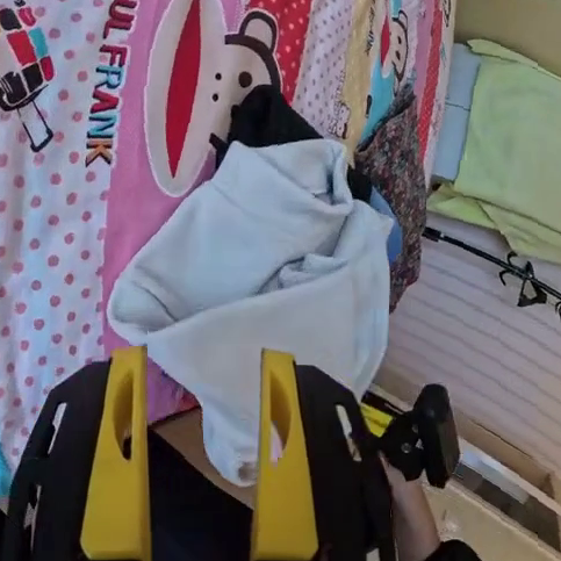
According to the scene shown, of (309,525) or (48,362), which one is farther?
(48,362)

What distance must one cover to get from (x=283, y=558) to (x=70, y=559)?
0.046 m

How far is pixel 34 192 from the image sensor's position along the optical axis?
0.558ft

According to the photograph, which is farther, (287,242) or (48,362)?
(287,242)

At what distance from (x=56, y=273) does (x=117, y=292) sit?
5.2 centimetres

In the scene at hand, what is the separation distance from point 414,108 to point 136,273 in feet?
2.168

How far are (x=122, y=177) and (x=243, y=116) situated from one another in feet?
0.421

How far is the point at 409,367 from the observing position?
2.169m

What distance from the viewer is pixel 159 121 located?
236mm

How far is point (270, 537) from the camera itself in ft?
0.183

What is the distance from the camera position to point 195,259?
0.281m

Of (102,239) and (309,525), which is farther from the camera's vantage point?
(102,239)

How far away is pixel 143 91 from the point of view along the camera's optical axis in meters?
0.218

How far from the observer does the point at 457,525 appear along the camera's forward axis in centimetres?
103.5

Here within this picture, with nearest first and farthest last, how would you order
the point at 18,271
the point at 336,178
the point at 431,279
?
the point at 18,271 → the point at 336,178 → the point at 431,279

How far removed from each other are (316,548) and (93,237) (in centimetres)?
23.0

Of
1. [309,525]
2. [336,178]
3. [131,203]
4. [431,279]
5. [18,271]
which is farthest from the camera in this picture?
[431,279]

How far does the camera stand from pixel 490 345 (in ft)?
6.054

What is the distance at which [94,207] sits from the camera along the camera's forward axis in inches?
8.22

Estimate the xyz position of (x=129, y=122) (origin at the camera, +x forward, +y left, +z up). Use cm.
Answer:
(21.7, 10.4, 12.3)

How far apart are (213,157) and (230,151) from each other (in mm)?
24

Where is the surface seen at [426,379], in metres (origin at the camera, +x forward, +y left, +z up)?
(2.101, -1.023, -0.616)

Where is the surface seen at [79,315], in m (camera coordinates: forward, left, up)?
(0.213, 0.148, -0.021)
